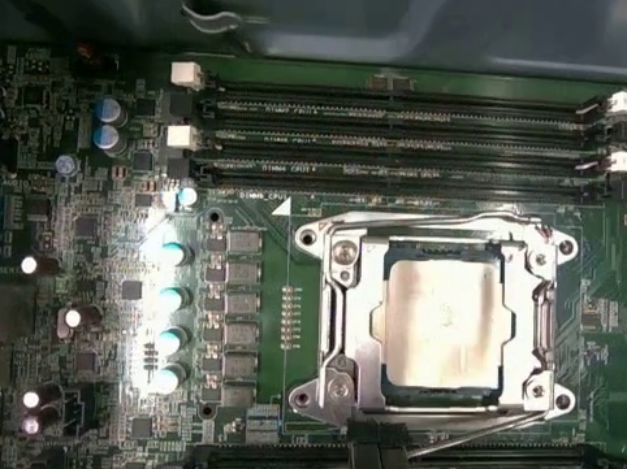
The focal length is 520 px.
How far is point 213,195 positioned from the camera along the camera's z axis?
18.3cm

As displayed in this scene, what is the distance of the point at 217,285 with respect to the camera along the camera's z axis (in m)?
0.180

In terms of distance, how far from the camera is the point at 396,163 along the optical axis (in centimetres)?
18.3

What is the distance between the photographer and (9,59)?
184mm

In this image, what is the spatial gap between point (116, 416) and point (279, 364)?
0.058 meters

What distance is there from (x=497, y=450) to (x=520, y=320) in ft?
0.157

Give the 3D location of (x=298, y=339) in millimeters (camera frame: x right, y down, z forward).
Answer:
(-5, 37, 181)

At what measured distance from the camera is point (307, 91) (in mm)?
182

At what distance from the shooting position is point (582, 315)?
7.25 inches

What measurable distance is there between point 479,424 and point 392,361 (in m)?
0.041

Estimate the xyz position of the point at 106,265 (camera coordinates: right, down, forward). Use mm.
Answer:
(-71, 11, 180)

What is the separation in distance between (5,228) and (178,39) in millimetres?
87

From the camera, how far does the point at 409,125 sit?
0.183 metres

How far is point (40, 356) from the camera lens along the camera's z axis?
0.583ft
